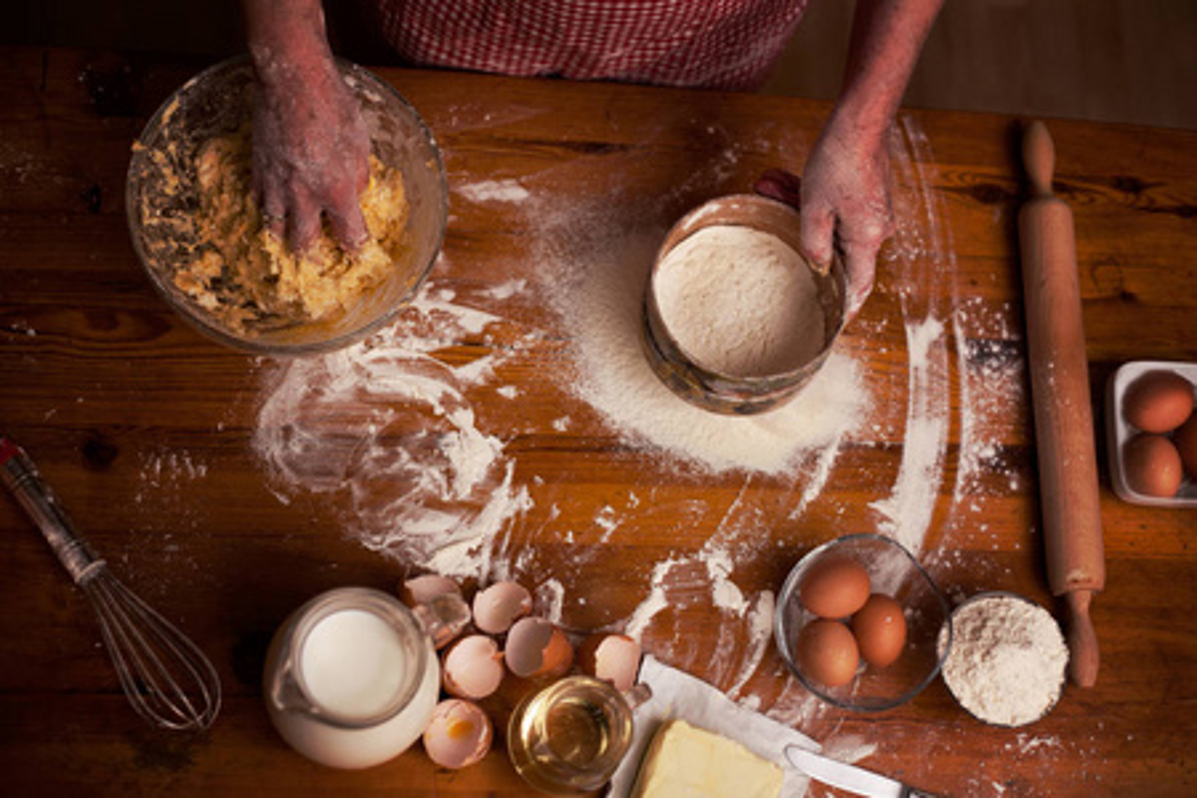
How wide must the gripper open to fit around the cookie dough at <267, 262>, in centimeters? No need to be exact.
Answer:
About 14 centimeters
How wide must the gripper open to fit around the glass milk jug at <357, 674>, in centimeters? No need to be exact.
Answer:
About 12 centimeters
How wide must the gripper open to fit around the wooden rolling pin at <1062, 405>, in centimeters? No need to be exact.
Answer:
About 4 centimeters
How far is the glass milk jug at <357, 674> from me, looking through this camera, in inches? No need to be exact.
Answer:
About 42 inches
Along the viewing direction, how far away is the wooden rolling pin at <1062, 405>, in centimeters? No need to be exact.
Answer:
About 123 centimeters
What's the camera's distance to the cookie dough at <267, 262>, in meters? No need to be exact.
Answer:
About 1.11 meters
